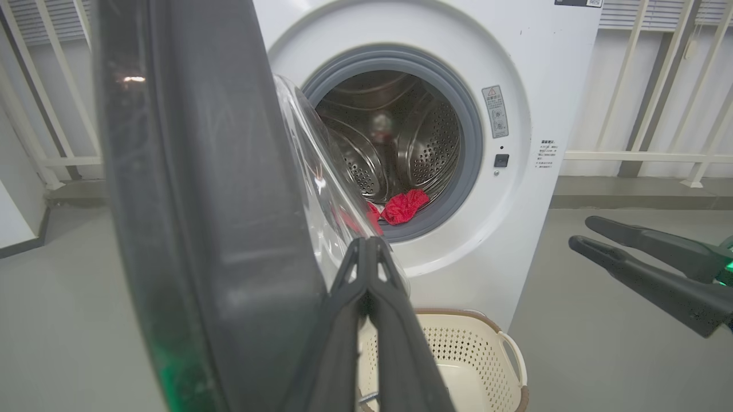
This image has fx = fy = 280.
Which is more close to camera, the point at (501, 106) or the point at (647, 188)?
The point at (501, 106).

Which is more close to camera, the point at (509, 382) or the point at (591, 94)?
The point at (509, 382).

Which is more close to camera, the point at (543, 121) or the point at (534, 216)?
The point at (543, 121).

